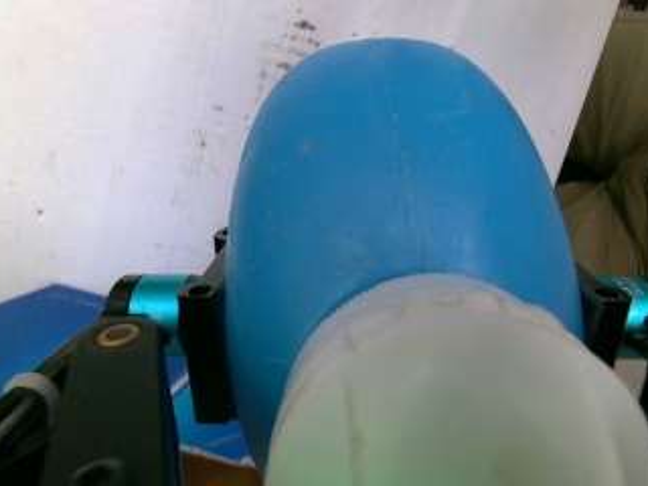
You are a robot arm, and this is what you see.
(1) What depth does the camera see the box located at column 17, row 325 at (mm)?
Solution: 301
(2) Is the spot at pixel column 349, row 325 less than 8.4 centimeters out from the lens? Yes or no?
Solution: Yes.
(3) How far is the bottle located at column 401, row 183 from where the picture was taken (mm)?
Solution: 85
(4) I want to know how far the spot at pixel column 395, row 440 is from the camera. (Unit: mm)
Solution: 56
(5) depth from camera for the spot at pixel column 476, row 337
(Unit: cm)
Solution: 6.1
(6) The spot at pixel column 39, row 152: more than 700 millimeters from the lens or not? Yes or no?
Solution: No.
